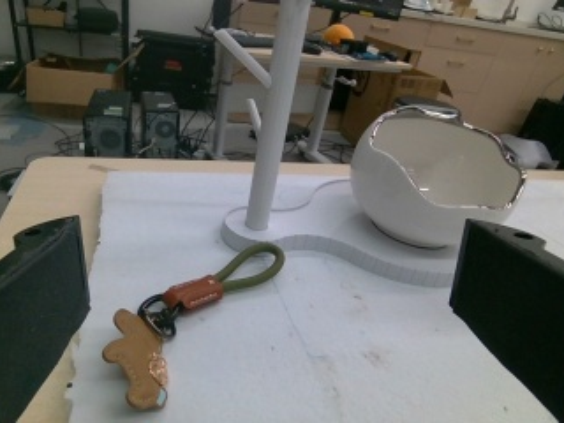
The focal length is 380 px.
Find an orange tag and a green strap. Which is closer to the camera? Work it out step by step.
Orange tag: pixel (196, 293), depth ≈ 25.4 cm
Green strap: pixel (263, 247), depth ≈ 30.8 cm
Depths: 25.4 < 30.8
Closer: orange tag
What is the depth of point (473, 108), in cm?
275.0
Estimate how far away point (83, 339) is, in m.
0.228
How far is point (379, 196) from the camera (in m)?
0.318
